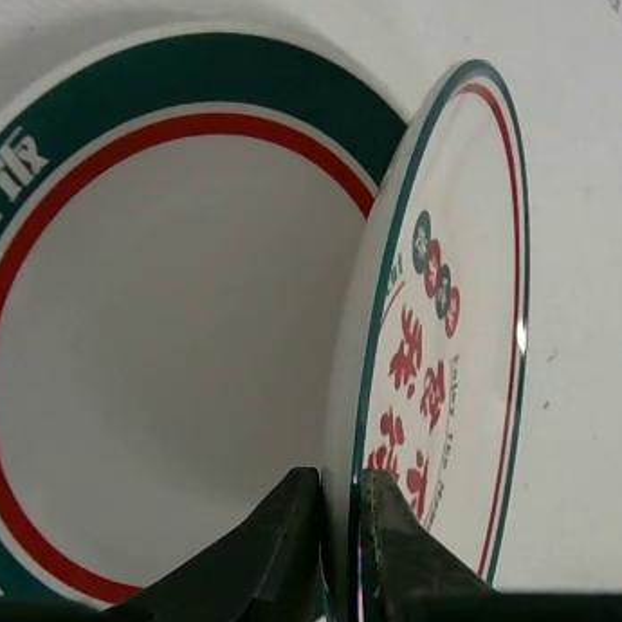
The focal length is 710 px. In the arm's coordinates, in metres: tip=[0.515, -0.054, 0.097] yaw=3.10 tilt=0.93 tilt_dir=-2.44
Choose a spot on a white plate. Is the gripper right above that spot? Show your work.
White plate: at (109, 341)
Where the gripper would land: (161, 407)
Offset right in the picture ≈ -0.014 m
Offset up in the picture ≈ 0.021 m
Picture right, in the arm's axes = (cos(yaw), sin(yaw)) = (cos(3.10), sin(3.10)) = (-0.999, 0.042)
Picture up, in the arm's axes = (-sin(yaw), cos(yaw)) = (-0.042, -0.999)
Move = offset right * picture right + offset up * picture up = -0.014 * (-0.999, 0.042) + 0.021 * (-0.042, -0.999) = (0.013, -0.022) m
New position = tip + move = (0.515, -0.054) + (0.013, -0.022) = (0.528, -0.076) m
Length of the move = sqrt(0.013^2 + (-0.022)^2) = 0.026 m
Lined up (within 0.02 m)? 0.026 >= 0.02, so no
